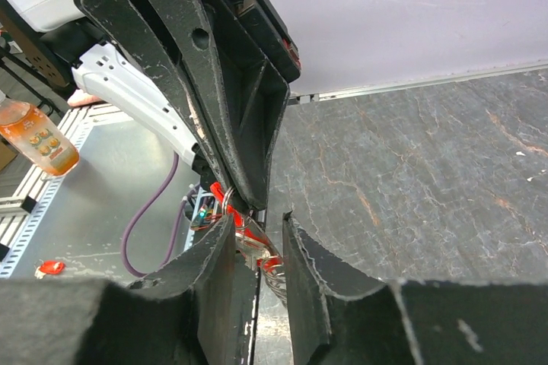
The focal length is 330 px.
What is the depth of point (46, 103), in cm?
236.0
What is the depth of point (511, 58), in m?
0.642
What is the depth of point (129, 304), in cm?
3.9
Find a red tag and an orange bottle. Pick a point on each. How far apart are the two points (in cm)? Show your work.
Red tag: pixel (51, 268), depth ≈ 56.6 cm
Orange bottle: pixel (24, 125), depth ≈ 61.5 cm
Offset across the image ≈ 26.9 cm
Depth offset = 61.5 - 56.6 = 4.9 cm
Distance = √(offset across the image² + depth offset²) = √(26.9² + 4.9²) = 27.3 cm
